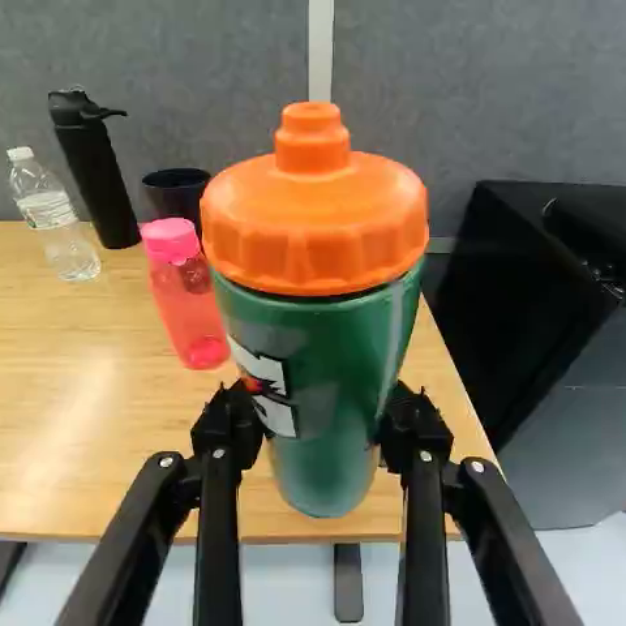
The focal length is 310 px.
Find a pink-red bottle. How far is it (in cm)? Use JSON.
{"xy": [180, 277], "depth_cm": 31.2}
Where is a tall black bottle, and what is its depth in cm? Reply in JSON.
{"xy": [78, 118], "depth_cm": 47.6}
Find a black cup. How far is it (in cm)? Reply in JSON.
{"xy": [174, 189], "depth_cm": 40.1}
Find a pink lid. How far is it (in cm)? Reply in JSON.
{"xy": [171, 241], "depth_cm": 29.0}
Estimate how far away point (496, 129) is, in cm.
63.1
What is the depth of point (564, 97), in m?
0.593
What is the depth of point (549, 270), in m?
0.463
